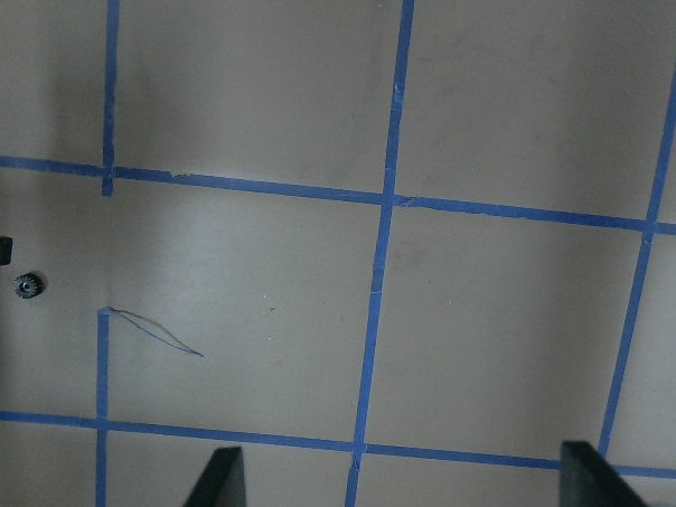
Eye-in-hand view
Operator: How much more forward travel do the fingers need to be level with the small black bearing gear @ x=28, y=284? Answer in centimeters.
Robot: 30.4 centimeters.
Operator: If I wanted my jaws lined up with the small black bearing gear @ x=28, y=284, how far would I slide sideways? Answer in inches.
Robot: 12.2 inches to the left.
